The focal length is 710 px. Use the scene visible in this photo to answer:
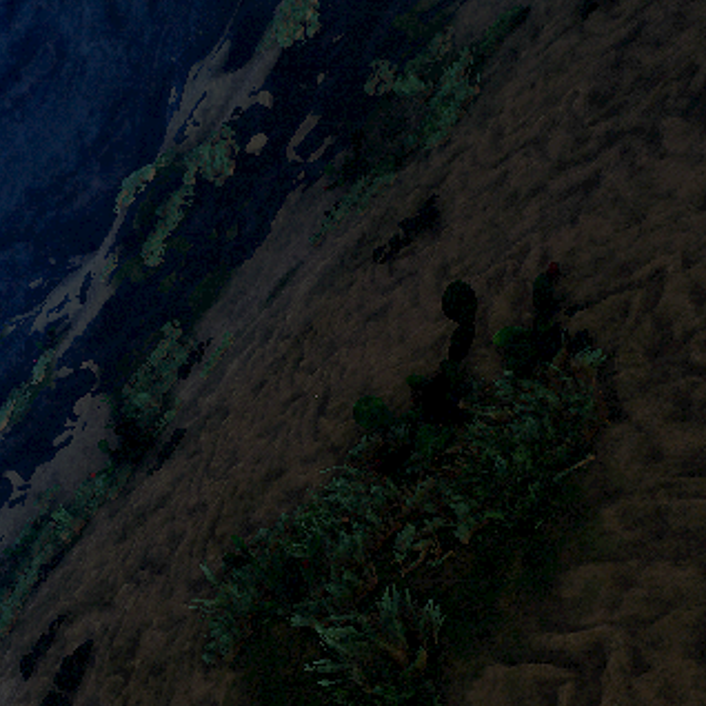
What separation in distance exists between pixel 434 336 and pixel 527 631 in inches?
107

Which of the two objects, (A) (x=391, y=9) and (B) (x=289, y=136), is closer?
(A) (x=391, y=9)

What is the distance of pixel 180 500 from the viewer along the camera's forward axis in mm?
7118

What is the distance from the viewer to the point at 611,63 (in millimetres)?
6140

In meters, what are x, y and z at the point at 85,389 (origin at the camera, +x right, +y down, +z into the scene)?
(-5.47, 0.76, 13.90)

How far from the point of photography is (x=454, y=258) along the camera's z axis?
583 cm

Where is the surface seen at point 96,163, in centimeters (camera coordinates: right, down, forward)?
(-738, -532, 2032)

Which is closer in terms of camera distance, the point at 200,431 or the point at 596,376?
the point at 596,376

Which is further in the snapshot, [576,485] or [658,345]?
[658,345]

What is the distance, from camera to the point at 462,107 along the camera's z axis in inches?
348

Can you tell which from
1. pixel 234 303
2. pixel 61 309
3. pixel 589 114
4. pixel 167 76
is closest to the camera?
pixel 589 114

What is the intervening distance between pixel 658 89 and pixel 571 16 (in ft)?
10.4

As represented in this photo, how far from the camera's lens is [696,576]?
233 centimetres

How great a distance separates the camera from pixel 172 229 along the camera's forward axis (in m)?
14.3

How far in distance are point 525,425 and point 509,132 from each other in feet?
14.1

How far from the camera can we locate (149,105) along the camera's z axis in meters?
19.7

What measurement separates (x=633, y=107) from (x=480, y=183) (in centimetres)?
159

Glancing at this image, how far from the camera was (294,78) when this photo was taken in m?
13.4

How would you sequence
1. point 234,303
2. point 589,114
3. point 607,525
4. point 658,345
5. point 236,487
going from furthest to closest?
point 234,303, point 236,487, point 589,114, point 658,345, point 607,525

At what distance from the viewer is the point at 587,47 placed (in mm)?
6873

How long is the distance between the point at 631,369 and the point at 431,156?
5725mm

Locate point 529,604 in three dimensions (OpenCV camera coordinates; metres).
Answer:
(0.67, 0.98, 2.73)

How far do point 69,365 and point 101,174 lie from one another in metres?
7.90
